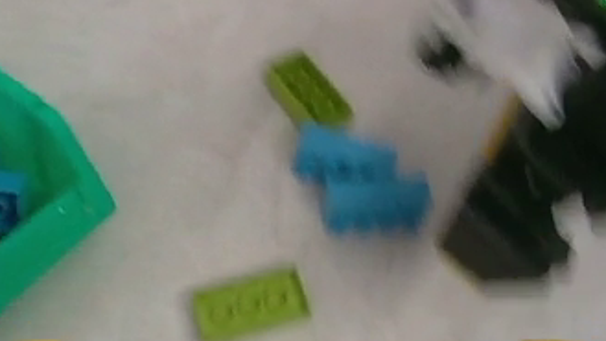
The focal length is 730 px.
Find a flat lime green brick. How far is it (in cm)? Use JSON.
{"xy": [251, 303], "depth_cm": 41.4}
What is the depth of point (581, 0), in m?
0.265
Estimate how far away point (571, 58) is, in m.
0.350
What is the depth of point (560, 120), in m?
0.338
